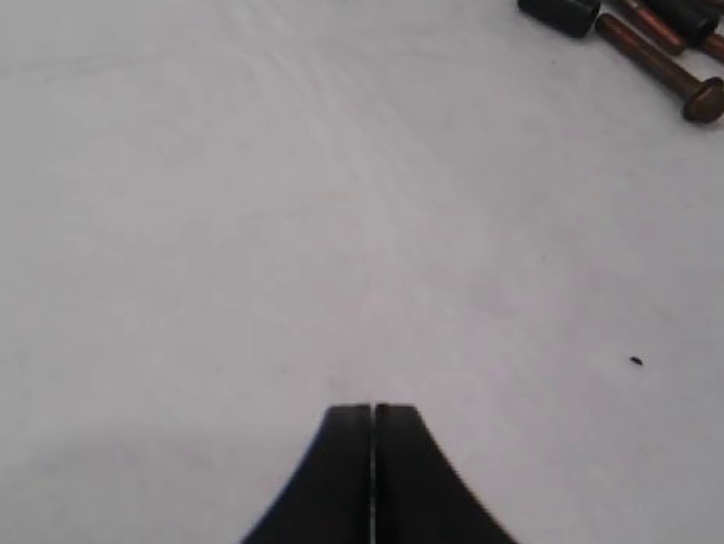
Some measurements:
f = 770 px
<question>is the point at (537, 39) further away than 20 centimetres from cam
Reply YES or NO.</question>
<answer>YES</answer>
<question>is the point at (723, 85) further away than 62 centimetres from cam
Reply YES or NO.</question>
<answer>NO</answer>
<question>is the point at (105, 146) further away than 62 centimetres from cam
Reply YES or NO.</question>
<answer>NO</answer>
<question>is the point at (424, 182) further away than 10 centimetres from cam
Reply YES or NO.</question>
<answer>YES</answer>
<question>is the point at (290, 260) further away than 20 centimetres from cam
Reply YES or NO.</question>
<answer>YES</answer>
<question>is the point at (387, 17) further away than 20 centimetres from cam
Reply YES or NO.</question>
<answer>YES</answer>
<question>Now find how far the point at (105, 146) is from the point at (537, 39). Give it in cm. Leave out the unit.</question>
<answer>19.1</answer>
